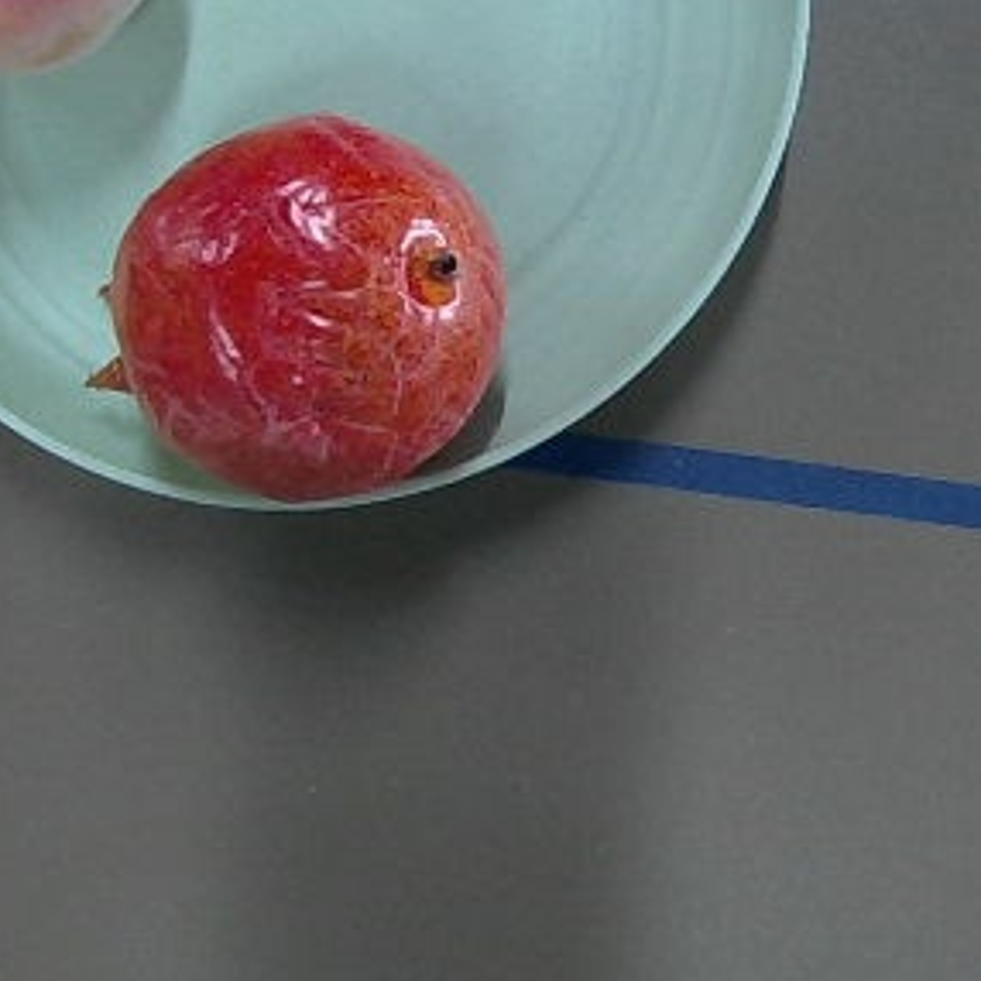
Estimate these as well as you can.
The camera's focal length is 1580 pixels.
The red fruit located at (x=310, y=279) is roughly 0.078 m across.
